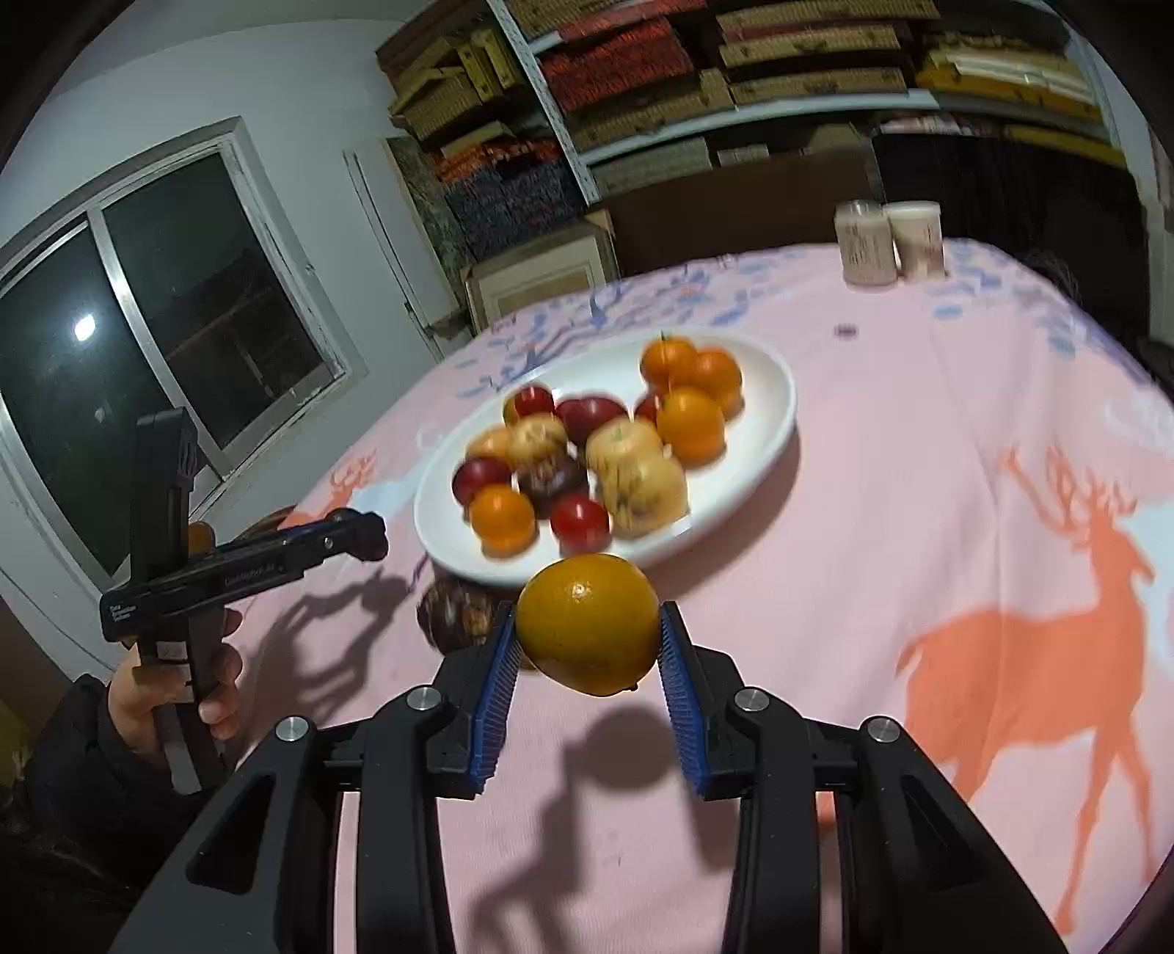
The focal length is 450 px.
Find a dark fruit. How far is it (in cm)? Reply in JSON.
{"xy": [475, 475], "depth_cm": 27.5}
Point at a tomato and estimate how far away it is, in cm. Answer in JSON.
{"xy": [580, 521], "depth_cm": 22.1}
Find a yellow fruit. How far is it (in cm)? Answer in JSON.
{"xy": [588, 614], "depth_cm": 10.2}
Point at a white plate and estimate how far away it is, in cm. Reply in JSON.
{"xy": [764, 412], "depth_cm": 25.6}
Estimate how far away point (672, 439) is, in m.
0.243
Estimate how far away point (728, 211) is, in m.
1.102
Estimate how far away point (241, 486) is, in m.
1.047
